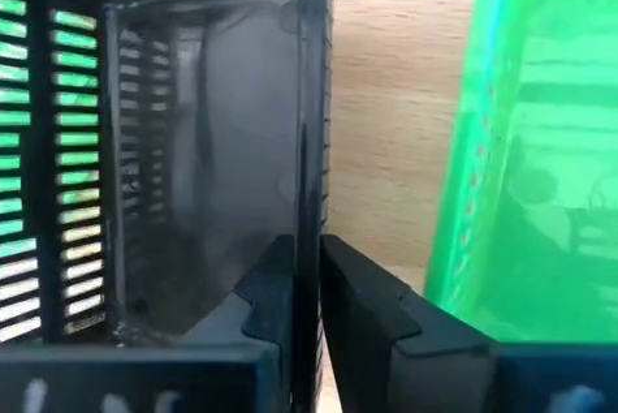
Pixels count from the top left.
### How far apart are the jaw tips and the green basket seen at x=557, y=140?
The gap between the jaw tips and the green basket seen at x=557, y=140 is about 8.4 cm.

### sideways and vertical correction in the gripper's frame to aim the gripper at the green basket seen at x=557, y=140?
Aligning the claw with the green basket seen at x=557, y=140 in the end effector's frame takes 7.6 cm to the right and 2.2 cm up.

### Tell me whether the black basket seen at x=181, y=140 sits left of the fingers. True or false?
True.

